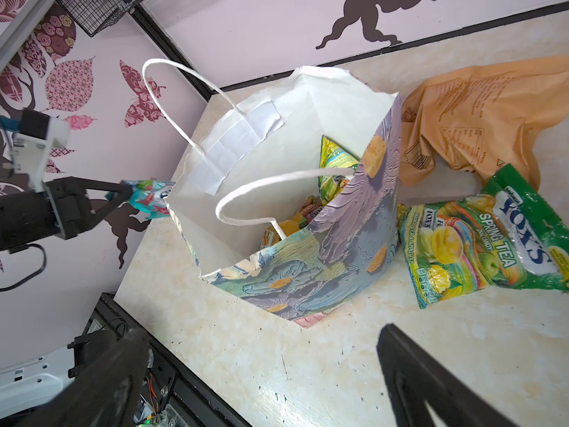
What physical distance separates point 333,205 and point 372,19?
21.86 inches

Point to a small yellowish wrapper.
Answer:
(299, 220)

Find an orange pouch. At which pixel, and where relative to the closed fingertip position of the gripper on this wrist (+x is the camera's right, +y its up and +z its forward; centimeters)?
[484,114], offset (26.0, 16.3, 22.5)

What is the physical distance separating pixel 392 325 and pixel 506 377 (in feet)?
0.97

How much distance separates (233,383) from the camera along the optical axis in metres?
0.41

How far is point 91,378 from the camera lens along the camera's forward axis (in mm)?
65

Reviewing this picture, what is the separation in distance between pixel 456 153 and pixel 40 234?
1.781ft

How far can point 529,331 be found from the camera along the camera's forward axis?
0.29m

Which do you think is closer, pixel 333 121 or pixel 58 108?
pixel 333 121

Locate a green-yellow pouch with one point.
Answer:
(335, 162)

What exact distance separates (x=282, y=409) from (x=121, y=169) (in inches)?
27.75

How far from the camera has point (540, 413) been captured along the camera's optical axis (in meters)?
0.27

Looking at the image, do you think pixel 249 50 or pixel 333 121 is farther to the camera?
pixel 249 50

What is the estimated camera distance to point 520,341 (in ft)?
0.95

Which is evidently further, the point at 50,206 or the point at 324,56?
the point at 324,56

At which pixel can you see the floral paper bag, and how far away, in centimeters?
(318, 280), 23.9 centimeters

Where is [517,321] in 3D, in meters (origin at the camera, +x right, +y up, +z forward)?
(0.254, -0.110, 0.296)

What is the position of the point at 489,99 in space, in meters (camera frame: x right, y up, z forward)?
(0.251, 0.133, 0.316)

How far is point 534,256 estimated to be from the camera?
276 mm

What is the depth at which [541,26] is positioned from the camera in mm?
407

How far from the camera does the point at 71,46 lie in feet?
1.77
